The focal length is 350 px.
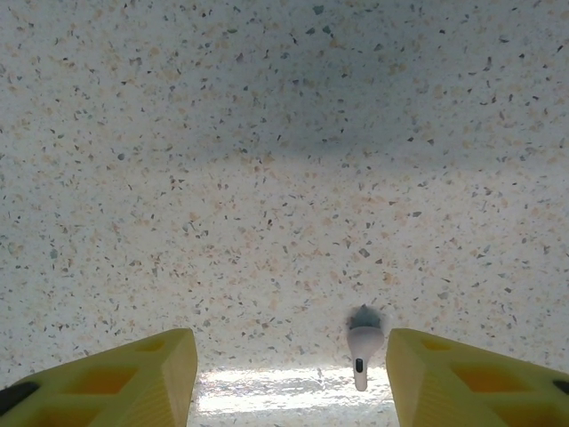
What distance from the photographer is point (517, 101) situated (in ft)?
0.461

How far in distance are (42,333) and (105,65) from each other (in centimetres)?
14.1

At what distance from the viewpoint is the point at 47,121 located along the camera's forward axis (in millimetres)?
165

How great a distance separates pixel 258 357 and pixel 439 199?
0.112m

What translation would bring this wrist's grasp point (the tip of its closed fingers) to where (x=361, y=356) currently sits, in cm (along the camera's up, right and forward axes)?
(-2.7, 3.2, 6.1)

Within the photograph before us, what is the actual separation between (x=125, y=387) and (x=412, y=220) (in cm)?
12.7

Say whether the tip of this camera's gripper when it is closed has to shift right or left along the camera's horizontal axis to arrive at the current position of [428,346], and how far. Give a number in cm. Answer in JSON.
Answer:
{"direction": "right", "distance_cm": 3.1}

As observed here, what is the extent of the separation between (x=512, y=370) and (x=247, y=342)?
0.124 metres

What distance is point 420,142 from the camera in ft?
0.483

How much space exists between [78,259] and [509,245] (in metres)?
0.203

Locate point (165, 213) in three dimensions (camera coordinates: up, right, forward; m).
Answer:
(0.001, -0.057, 0.165)

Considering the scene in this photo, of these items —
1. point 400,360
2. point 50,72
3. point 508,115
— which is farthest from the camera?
point 50,72

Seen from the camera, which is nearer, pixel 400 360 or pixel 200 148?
pixel 400 360

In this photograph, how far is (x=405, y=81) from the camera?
14.4cm

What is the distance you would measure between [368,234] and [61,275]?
154 mm

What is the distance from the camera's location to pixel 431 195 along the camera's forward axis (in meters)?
0.150

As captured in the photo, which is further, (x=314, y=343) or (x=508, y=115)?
(x=314, y=343)

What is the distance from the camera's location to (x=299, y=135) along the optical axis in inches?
6.01

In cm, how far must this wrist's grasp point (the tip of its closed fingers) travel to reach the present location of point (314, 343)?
7.8

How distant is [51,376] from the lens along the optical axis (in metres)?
0.066

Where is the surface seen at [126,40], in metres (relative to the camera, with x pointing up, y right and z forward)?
(0.080, -0.072, 0.155)

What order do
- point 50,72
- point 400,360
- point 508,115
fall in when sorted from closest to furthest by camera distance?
point 400,360
point 508,115
point 50,72

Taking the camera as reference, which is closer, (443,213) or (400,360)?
(400,360)

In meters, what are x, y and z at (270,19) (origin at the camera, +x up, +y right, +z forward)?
(0.084, -0.006, 0.147)

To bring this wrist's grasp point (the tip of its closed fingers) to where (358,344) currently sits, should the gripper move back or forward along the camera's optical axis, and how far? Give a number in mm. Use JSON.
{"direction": "forward", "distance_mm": 62}

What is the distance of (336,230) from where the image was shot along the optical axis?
15.7 centimetres

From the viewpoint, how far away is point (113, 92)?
0.523 ft
